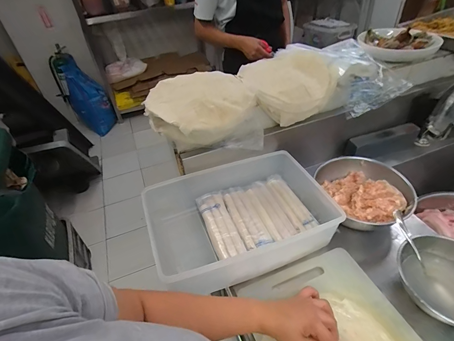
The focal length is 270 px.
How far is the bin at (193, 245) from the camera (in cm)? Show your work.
Opposite edges: (155, 267), (343, 211)
True size: about 44.9 cm
Apparent size = sqrt((343 - 155)^2 + (267 - 211)^2) = 196 px
Distance from the camera = focal length * true size / apparent size = 270 * 44.9 / 196 = 61.9 cm
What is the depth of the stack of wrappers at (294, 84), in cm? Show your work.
Opposite edges: (256, 100), (338, 69)
True size: about 23.3 cm
Apparent size = sqrt((338 - 256)^2 + (100 - 69)^2) = 88 px
Distance from the camera = focal length * true size / apparent size = 270 * 23.3 / 88 = 71.5 cm
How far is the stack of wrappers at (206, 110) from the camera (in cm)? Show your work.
Opposite edges: (145, 114), (255, 95)
True size: about 27.2 cm
Apparent size = sqrt((255 - 145)^2 + (114 - 95)^2) = 112 px
Distance from the camera = focal length * true size / apparent size = 270 * 27.2 / 112 = 65.6 cm
